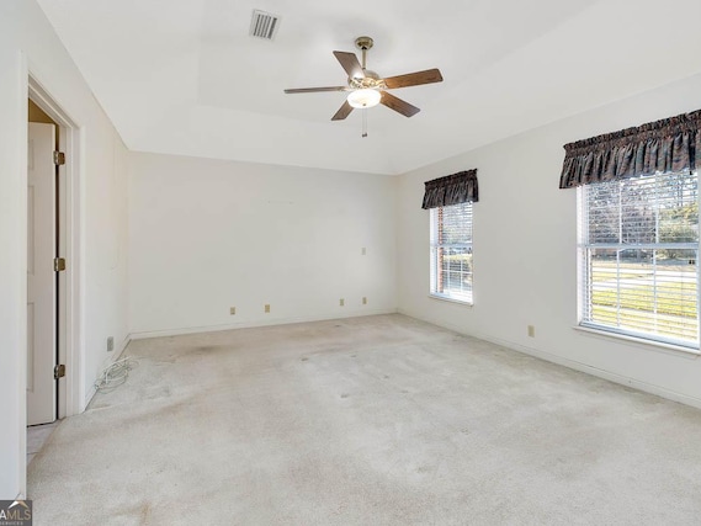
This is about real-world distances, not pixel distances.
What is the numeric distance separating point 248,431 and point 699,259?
3.53m

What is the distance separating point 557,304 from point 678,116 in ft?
6.15

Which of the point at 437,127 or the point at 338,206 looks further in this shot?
the point at 338,206

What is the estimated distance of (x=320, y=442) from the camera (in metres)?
2.24

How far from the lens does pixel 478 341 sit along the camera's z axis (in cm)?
452

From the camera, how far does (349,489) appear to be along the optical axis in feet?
5.92

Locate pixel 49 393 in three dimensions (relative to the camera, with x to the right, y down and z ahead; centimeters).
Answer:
(-212, 92, 248)

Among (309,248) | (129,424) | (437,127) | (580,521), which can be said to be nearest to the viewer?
(580,521)

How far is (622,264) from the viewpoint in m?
3.22

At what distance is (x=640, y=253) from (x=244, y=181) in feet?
15.8

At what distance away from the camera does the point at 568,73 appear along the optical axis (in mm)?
3031

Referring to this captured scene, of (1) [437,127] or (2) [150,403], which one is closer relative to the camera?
(2) [150,403]

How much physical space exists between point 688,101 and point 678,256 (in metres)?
1.19

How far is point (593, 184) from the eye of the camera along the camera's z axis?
3.35m

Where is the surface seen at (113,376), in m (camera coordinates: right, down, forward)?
(-2.23, 1.07, 3.32)

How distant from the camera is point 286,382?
3.25 metres

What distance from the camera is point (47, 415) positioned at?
2.48 m

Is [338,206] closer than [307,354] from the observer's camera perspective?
No

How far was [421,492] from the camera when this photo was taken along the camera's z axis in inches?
70.1

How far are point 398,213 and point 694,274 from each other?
165 inches

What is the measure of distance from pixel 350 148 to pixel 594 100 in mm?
3127

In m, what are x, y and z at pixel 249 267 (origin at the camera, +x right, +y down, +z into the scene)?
(-1.54, 0.08, 5.37)

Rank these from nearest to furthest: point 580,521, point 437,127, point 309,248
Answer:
point 580,521
point 437,127
point 309,248
